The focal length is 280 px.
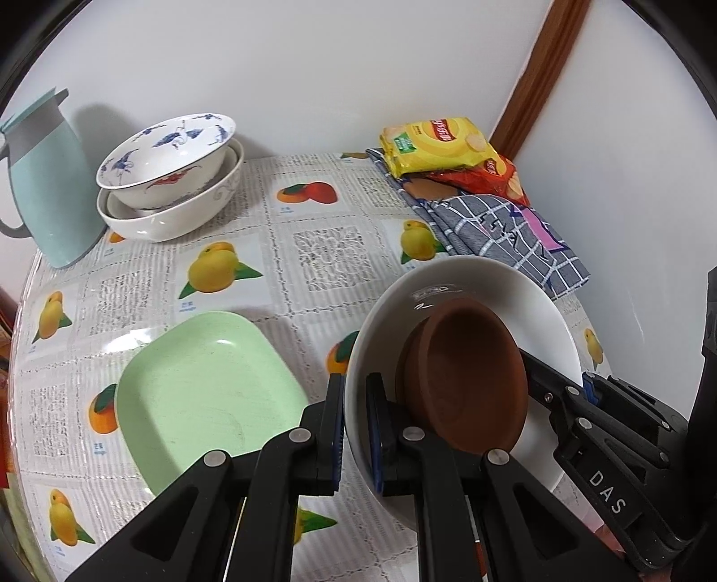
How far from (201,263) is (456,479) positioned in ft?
0.932

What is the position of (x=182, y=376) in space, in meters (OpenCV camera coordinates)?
(-0.141, 0.053, 0.190)

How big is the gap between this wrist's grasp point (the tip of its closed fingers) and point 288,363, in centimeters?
11.3

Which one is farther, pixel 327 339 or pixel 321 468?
pixel 327 339

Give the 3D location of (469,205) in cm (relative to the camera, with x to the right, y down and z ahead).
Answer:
(16.1, -14.8, 34.1)

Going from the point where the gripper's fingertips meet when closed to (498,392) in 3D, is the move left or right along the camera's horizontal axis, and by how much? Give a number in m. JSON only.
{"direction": "right", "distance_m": 0.070}

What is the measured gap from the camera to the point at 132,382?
163 mm

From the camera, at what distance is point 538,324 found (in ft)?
0.400

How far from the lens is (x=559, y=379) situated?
0.105 m

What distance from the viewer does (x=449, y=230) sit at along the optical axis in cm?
32.4

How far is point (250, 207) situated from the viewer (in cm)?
31.3

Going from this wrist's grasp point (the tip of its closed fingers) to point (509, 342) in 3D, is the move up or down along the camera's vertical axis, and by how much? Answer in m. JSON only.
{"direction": "up", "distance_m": 0.020}

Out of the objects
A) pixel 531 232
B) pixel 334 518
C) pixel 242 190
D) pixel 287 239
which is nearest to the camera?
pixel 334 518

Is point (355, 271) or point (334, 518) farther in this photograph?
point (355, 271)

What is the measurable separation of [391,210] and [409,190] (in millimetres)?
57

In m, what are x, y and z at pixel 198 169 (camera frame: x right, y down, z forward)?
(-0.155, -0.142, 0.216)

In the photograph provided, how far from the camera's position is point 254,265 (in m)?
0.269

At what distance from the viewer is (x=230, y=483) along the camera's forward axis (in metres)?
0.060

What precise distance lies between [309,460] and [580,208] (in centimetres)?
65.7

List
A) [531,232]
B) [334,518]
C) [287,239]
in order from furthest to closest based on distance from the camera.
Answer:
[531,232] → [287,239] → [334,518]

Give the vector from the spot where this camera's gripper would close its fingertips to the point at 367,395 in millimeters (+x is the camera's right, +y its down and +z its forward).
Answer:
(5, -4, -32)

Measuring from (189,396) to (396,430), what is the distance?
0.181m

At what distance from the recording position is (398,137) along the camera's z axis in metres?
0.362

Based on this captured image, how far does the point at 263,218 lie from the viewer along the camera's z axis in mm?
306

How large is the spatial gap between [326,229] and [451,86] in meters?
0.410

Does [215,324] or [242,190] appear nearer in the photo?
[215,324]

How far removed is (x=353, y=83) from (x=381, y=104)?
0.070 m
